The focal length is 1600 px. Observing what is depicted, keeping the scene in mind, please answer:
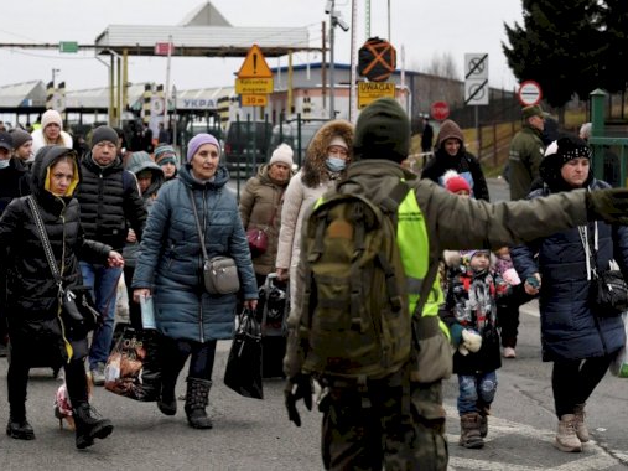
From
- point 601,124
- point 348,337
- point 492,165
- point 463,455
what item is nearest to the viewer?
point 348,337

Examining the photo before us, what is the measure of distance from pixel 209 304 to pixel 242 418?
33.6 inches

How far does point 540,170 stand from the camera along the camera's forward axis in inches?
346

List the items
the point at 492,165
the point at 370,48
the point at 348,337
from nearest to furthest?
the point at 348,337, the point at 370,48, the point at 492,165

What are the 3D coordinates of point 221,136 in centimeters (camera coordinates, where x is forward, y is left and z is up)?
(3821, 223, 236)

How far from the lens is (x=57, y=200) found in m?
9.10

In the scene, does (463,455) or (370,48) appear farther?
(370,48)

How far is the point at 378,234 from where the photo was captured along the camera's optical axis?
18.1 ft

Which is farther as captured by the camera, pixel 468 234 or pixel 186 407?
pixel 186 407

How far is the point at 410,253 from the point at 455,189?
151 inches

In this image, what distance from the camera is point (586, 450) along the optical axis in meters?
8.91

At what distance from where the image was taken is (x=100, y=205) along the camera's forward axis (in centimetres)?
1135

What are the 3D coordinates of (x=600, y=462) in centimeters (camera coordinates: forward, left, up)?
(856, -153, -121)

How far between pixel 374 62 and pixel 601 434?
546 inches

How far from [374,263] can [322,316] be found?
26cm

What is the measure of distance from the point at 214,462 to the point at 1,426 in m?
1.73

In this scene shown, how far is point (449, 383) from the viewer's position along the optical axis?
448 inches

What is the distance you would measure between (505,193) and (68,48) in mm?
33789

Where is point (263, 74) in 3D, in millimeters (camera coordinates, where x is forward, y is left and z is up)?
(27207, 866, 2736)

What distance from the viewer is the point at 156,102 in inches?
1947

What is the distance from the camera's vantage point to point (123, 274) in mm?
12558

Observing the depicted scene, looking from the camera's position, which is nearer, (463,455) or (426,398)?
(426,398)

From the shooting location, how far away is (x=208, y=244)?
965 cm
